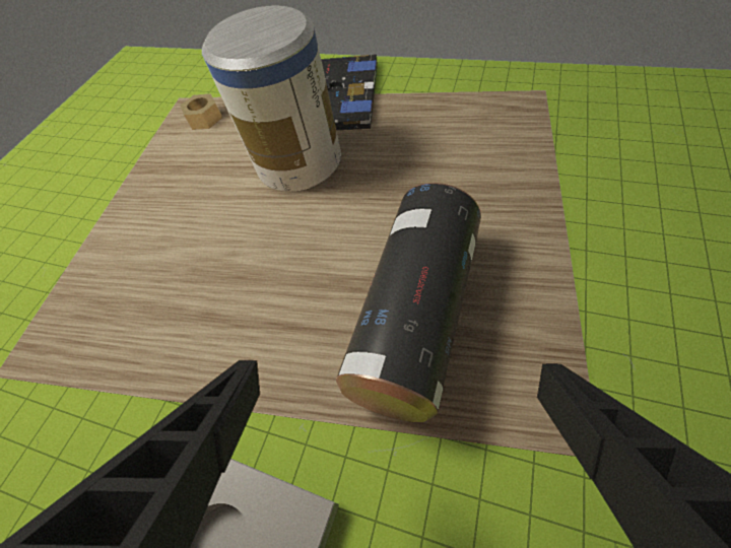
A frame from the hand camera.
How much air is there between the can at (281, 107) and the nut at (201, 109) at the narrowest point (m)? 0.08
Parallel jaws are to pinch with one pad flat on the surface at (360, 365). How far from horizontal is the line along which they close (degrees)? 64
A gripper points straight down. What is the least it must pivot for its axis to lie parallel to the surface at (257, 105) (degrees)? 0
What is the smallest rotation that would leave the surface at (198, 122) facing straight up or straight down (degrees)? 90
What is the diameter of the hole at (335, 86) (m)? 0.02
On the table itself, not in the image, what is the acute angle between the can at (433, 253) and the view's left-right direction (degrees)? 72
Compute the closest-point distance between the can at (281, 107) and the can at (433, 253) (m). 0.08
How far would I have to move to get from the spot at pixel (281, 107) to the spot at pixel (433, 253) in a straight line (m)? 0.14
